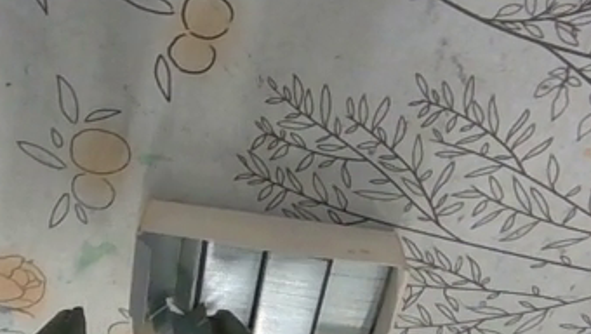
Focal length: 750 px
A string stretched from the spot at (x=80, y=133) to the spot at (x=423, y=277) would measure 3.2 inches.
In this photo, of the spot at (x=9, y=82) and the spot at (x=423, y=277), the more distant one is the spot at (x=423, y=277).
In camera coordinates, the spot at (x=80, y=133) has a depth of 6.0 inches.
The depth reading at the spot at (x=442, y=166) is 6.3 inches.
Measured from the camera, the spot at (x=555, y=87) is 6.1 inches away.
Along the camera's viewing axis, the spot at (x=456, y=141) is 6.2 inches out.
